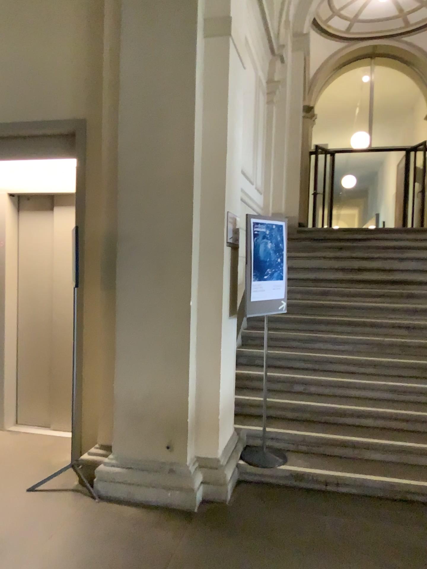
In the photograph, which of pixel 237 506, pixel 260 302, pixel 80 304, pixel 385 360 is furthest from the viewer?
pixel 385 360

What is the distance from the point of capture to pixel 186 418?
3.09 m

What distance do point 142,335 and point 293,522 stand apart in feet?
4.92

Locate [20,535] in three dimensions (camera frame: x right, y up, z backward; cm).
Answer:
(-109, -146, -268)

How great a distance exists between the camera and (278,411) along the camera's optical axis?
3977mm

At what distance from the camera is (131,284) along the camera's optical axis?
3.18 meters

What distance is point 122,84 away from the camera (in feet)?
10.6

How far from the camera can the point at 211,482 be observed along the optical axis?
10.4 feet

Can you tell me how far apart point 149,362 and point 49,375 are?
1.72 meters

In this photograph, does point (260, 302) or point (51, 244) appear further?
point (51, 244)

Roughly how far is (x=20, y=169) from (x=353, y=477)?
12.3ft

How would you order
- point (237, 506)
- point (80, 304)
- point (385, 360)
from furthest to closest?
point (385, 360)
point (80, 304)
point (237, 506)

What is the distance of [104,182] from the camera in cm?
348

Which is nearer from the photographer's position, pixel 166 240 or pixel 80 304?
pixel 166 240

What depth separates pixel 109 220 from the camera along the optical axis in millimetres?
3248

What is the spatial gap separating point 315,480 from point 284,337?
177cm

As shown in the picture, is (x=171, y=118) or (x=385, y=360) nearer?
(x=171, y=118)

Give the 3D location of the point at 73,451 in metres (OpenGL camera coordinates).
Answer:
(-1.10, -1.37, -3.74)

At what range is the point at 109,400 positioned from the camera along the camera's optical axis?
3.37 m

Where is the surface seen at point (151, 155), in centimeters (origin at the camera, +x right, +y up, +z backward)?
(-41, 81, -313)

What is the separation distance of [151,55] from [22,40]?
1.39 meters

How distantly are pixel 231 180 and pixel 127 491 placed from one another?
2177mm

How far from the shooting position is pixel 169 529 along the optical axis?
2793mm
